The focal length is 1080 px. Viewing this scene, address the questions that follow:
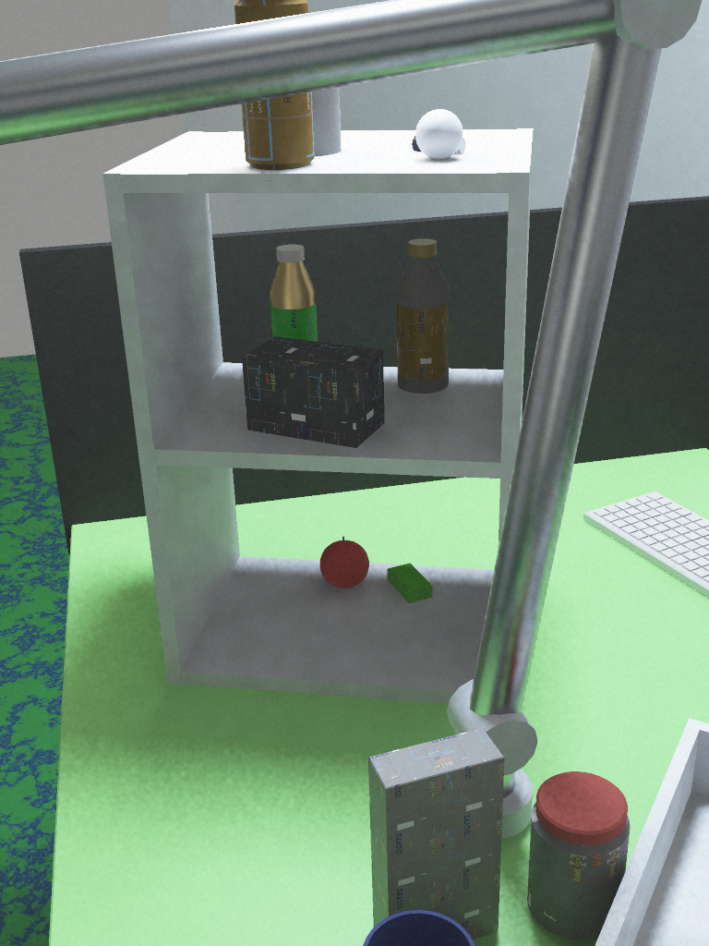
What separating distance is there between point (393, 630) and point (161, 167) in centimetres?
57.5

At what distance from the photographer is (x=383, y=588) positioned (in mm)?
1330

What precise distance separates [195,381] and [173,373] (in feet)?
0.250

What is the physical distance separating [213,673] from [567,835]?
0.482 meters

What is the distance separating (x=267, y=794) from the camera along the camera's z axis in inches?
40.59

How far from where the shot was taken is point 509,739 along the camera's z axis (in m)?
0.926

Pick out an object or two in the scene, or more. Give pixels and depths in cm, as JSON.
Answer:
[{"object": "box", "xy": [314, 391], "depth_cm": 105.3}, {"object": "ball", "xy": [438, 134], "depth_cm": 94.9}]

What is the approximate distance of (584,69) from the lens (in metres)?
3.409

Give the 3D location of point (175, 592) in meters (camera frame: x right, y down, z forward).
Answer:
(-0.192, 0.128, 1.158)

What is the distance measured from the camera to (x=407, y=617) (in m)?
1.270

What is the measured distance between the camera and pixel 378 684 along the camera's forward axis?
115.5 cm

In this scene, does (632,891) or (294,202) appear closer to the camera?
(632,891)

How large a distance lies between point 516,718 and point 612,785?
0.100 metres

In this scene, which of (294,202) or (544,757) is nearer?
(544,757)

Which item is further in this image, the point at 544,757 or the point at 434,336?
the point at 434,336

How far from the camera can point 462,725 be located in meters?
0.947

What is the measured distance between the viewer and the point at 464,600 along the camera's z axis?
51.16 inches

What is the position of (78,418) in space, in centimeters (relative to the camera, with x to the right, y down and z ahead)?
(-38.0, -7.4, 148.2)
